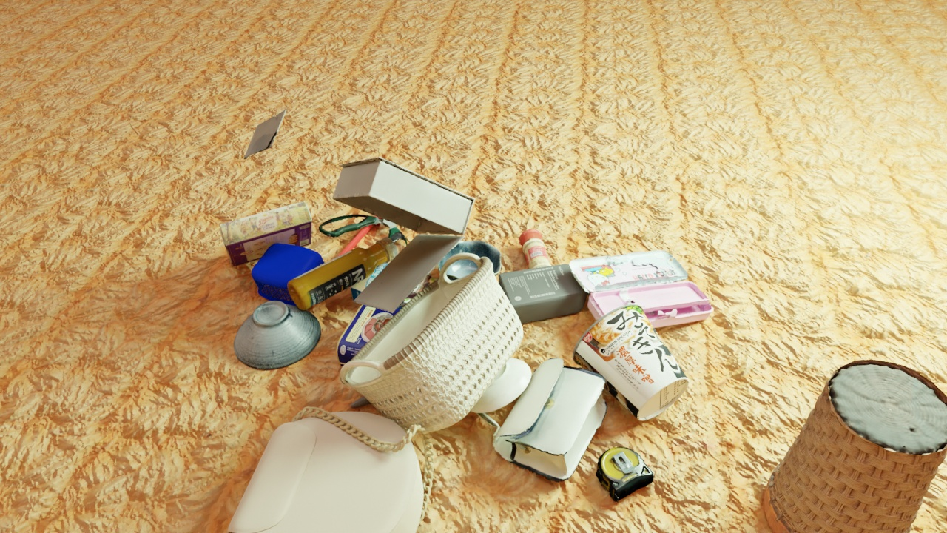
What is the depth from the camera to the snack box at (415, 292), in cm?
112.6
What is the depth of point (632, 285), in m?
1.061
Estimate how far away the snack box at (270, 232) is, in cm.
118.1
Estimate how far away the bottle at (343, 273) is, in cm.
110.8
